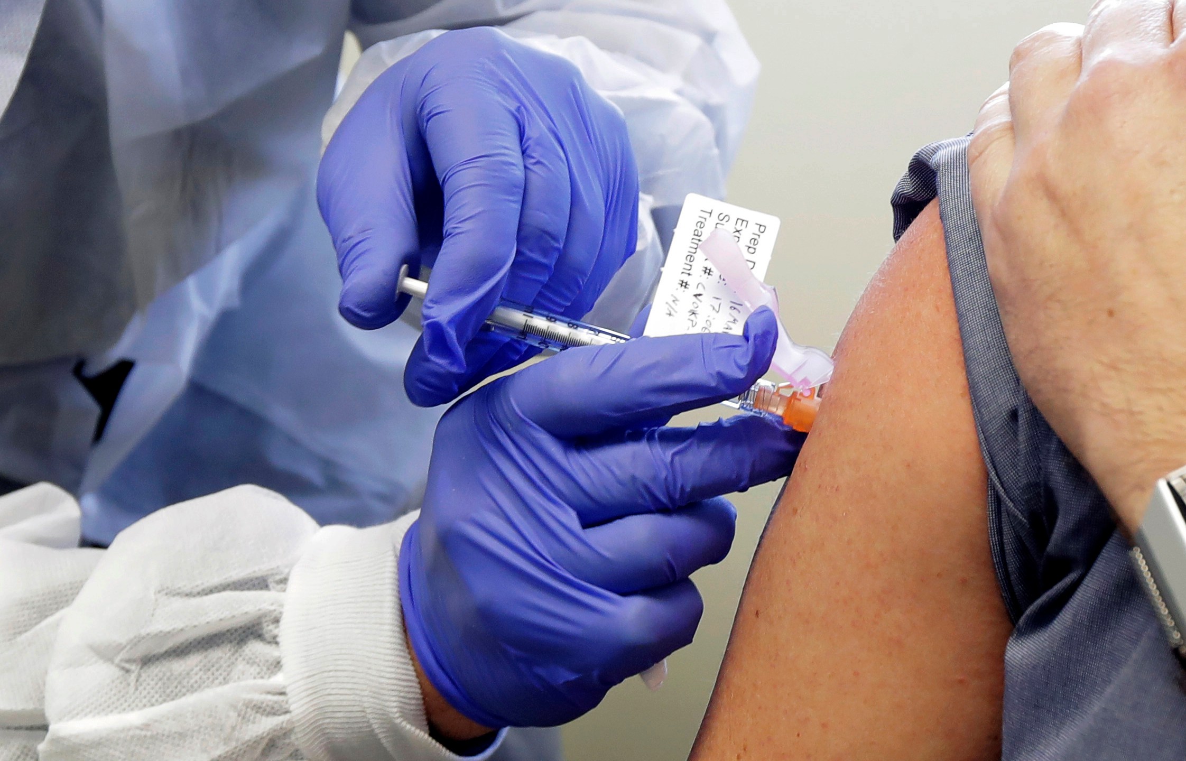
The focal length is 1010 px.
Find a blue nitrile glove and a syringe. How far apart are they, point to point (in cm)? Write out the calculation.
Blue nitrile glove: at (581, 520), depth ≈ 29.9 cm
Syringe: at (591, 334), depth ≈ 31.6 cm
Offset in the image plane ≈ 5.6 cm
Depth offset = 31.6 - 29.9 = 1.7 cm
Straight-line distance = √(offset in the image plane² + depth offset²) = √(5.6² + 1.7²) = 5.9 cm
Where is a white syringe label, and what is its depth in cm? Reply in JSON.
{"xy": [698, 277], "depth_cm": 28.4}
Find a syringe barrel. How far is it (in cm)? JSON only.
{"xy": [548, 328], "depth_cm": 31.2}
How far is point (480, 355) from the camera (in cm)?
33.1
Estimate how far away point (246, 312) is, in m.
0.43
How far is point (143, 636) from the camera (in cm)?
29.8
